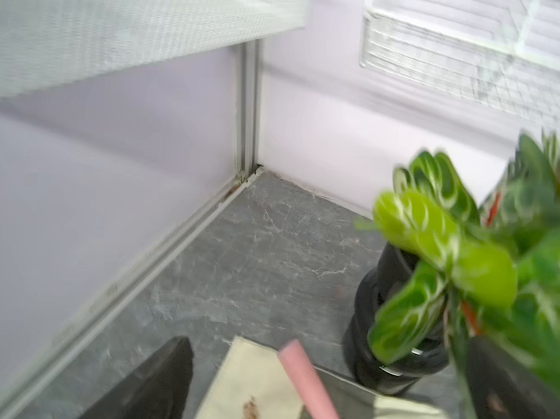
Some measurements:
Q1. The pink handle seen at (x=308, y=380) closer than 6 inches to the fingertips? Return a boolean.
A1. False

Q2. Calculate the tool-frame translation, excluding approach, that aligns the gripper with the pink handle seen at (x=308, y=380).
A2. 0.5 inches to the left / 7.7 inches down

